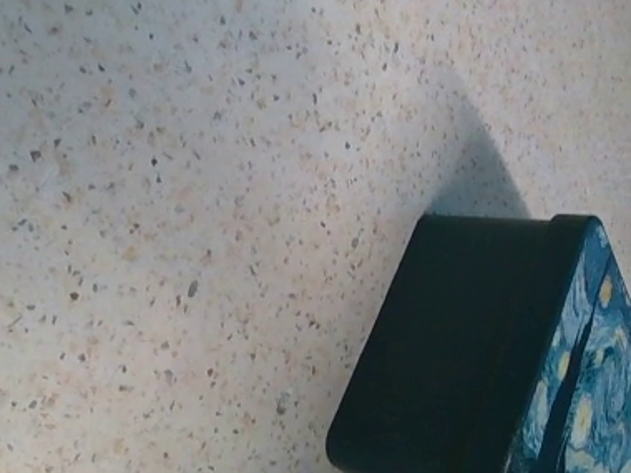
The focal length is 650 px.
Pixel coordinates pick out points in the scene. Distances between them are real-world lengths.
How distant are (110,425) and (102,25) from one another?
0.366 ft

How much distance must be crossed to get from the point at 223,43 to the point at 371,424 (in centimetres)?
15.1

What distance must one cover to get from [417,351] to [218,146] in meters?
0.116

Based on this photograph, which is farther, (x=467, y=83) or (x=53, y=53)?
(x=467, y=83)

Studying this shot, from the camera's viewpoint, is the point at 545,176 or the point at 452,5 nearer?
the point at 452,5

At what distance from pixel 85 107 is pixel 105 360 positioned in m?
0.070

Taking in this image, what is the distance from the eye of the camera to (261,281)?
22.6cm

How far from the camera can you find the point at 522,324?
0.793 ft

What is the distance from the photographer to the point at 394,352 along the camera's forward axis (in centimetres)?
26.6

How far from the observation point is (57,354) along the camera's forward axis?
16.7cm

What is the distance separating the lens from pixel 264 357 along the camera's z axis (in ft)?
0.754

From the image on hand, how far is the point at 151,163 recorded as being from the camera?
188mm

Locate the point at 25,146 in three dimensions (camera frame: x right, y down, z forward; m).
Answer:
(-0.072, -0.022, 0.159)

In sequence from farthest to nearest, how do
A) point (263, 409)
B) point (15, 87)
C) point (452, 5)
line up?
point (452, 5), point (263, 409), point (15, 87)

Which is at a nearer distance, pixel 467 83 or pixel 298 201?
pixel 298 201

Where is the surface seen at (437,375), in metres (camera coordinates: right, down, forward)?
(0.047, 0.054, 0.249)

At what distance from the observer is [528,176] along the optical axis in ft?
1.293

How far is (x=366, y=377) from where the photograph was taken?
26.6 centimetres

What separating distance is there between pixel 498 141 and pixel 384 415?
0.177 meters

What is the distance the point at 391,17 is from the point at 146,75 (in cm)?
12.8

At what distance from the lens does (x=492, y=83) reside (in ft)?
1.145

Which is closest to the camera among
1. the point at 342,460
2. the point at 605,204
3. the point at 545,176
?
the point at 342,460

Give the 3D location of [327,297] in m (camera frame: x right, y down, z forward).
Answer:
(0.005, 0.024, 0.255)
